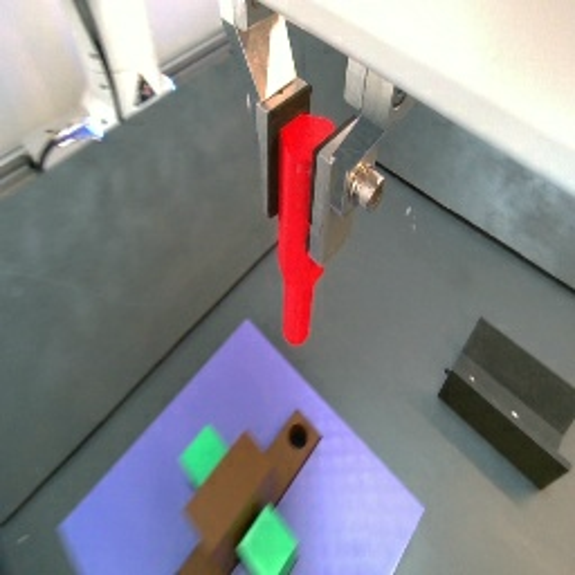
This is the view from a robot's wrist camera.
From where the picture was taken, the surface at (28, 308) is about 37 centimetres away.
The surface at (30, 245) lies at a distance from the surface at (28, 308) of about 5 centimetres.
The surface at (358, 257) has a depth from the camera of 53 centimetres.
